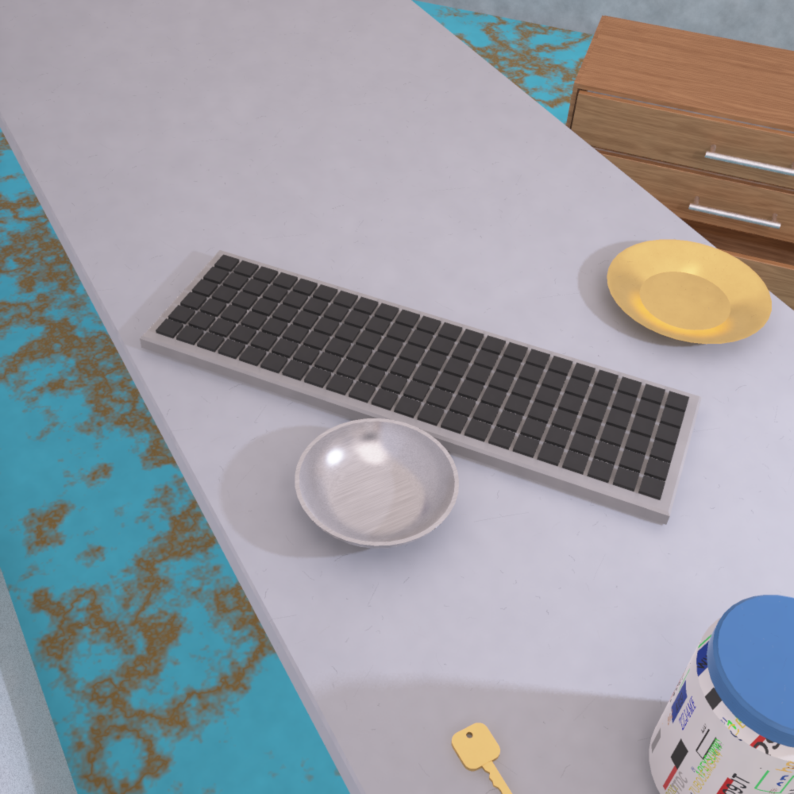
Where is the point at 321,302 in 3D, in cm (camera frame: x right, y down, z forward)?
(-6.3, -8.0, 83.7)

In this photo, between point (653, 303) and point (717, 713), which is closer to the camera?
point (717, 713)

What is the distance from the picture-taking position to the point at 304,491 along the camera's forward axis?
0.688 meters

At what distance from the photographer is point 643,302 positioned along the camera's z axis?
879 millimetres

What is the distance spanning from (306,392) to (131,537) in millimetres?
944

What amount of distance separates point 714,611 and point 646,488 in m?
0.098

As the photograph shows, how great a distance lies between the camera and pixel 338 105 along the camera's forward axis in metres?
1.098

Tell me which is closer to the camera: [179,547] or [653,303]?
[653,303]

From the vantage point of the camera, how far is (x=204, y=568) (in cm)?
157.4

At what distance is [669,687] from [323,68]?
81.8cm

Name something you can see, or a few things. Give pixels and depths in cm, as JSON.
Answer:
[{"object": "keyboard", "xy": [436, 381], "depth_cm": 78.2}, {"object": "key", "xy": [479, 753], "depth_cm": 58.2}]

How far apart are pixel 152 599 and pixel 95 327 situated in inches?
25.79

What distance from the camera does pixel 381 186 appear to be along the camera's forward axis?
99.2cm

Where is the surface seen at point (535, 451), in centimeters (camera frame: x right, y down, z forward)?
(10.2, 4.0, 73.3)

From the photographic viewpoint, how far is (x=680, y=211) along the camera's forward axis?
5.765 feet

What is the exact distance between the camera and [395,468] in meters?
0.728

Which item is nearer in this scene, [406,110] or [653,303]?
[653,303]

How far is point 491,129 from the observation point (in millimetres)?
1080
